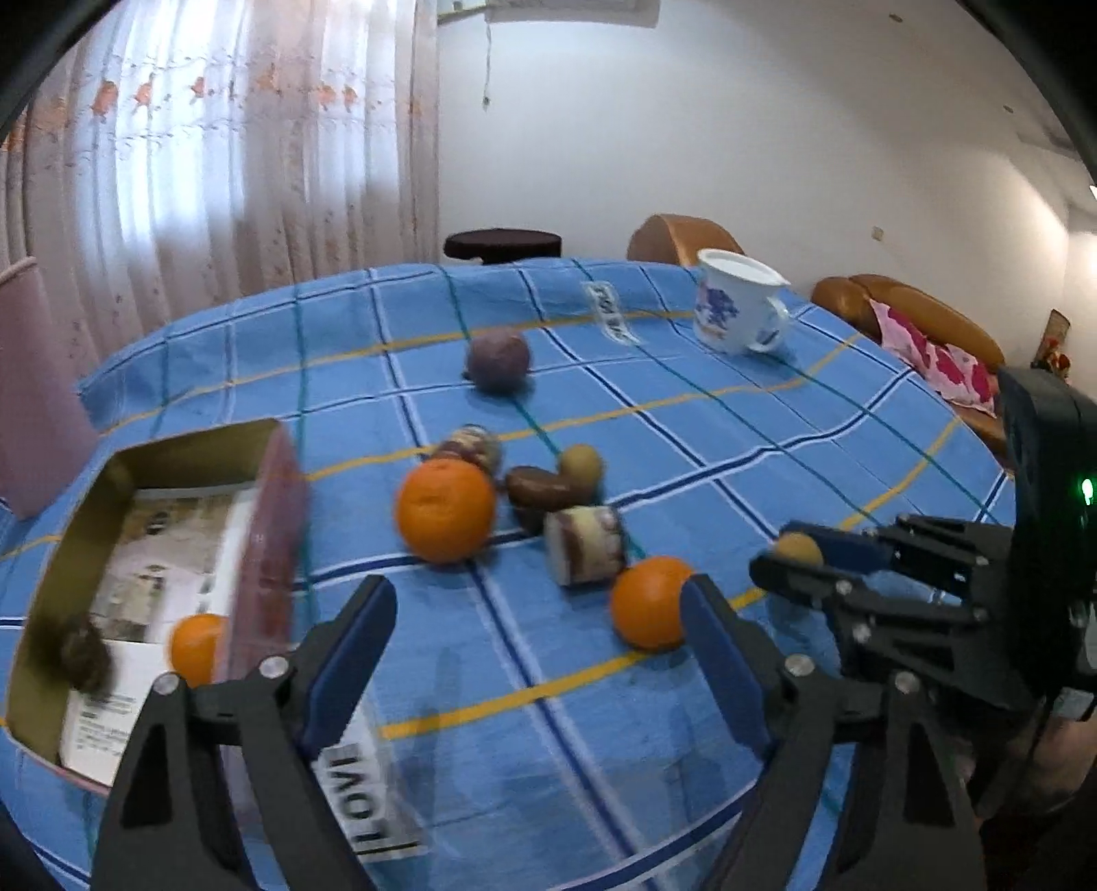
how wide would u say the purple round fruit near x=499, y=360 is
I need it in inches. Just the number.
1.9
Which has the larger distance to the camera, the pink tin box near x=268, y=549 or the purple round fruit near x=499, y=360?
purple round fruit
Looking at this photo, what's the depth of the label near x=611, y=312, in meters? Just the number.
0.422
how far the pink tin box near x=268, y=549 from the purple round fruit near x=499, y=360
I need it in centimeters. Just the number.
19.5
